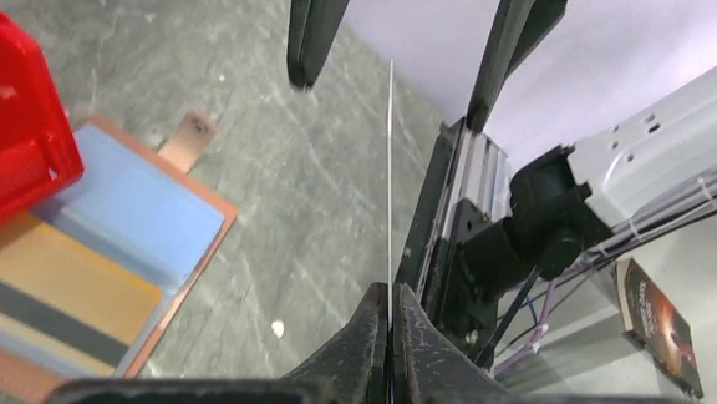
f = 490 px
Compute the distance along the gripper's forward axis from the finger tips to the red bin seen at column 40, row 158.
3.5 in along the approach axis.
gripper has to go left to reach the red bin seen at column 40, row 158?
yes
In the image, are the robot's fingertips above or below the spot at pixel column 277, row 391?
In the image, the robot's fingertips are above the spot at pixel column 277, row 391.
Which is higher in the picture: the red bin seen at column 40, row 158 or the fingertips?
In the picture, the red bin seen at column 40, row 158 appears higher than the fingertips.
